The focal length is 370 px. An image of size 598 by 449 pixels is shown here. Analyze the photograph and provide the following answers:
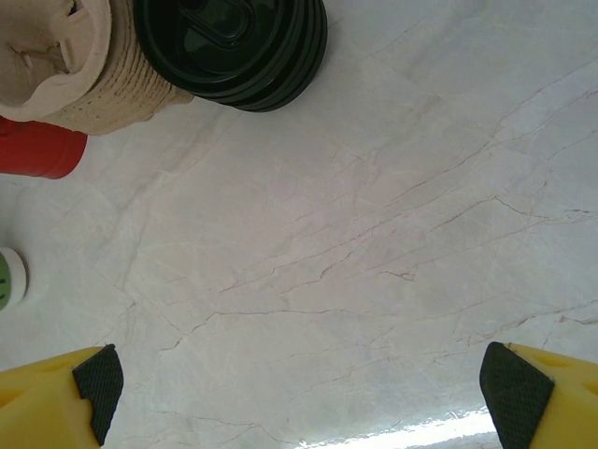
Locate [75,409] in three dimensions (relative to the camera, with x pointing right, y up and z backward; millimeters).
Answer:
(-46, -39, -76)

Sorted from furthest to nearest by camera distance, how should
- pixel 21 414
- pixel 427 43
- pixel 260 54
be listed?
1. pixel 427 43
2. pixel 260 54
3. pixel 21 414

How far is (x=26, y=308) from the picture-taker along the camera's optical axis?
0.372 metres

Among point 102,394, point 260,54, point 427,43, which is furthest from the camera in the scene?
point 427,43

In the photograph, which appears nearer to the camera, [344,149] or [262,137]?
[344,149]

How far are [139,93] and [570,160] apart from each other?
241 mm

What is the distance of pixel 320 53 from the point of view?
21.9 cm

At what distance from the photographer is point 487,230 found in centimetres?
20.1

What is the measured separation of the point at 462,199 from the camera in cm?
20.6

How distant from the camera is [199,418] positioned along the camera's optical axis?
0.283m

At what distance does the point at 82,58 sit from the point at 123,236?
0.140 m

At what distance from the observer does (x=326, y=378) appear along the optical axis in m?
0.240

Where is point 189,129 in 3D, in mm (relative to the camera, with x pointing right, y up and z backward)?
(-82, 74, -284)

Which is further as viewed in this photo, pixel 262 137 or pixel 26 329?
pixel 26 329

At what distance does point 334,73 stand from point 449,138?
0.084 m

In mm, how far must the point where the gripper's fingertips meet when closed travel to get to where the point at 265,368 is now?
180

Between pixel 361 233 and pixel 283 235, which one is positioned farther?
pixel 283 235

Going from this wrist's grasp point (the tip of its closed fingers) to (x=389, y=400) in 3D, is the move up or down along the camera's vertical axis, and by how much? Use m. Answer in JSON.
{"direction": "down", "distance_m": 0.072}

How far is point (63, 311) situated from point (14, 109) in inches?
8.33

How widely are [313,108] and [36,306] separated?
0.337 m

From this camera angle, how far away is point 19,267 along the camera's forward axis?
362mm

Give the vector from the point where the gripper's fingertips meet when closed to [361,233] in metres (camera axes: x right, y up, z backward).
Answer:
(0.040, 0.030, -0.137)

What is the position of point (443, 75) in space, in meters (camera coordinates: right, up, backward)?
(0.085, 0.086, -0.209)

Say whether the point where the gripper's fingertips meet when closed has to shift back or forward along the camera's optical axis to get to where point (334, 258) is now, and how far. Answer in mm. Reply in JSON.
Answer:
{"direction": "forward", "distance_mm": 144}

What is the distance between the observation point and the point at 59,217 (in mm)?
349

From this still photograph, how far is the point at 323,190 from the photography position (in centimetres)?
24.0

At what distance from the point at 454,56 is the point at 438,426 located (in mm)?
213
